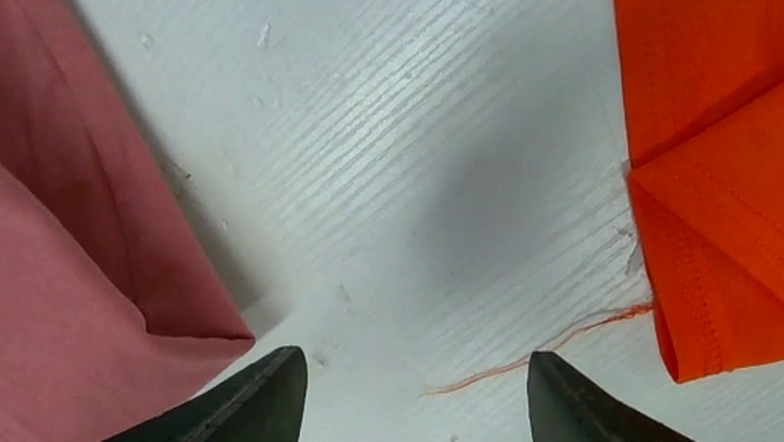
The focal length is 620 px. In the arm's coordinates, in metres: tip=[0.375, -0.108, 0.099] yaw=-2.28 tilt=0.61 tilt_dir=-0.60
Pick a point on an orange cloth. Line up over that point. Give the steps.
Orange cloth: at (783, 27)
Where the gripper would land: (441, 275)
Offset right in the picture ≈ 0.105 m
Offset up in the picture ≈ 0.083 m
Picture right, in the arm's axes = (cos(yaw), sin(yaw)) = (cos(-2.28), sin(-2.28)) = (-0.651, -0.759)
Picture up, in the arm's axes = (-sin(yaw), cos(yaw)) = (0.759, -0.651)
Move = offset right × picture right + offset up × picture up = 0.105 × (-0.651, -0.759) + 0.083 × (0.759, -0.651) = (-0.005, -0.134) m
Goal = tip + move = (0.375, -0.108) + (-0.005, -0.134) = (0.370, -0.242) m
Distance to move = √((-0.005)² + (-0.134)²) = 0.134 m
Lined up before the move (within 0.02 m)? 0.134 ≥ 0.02, so no
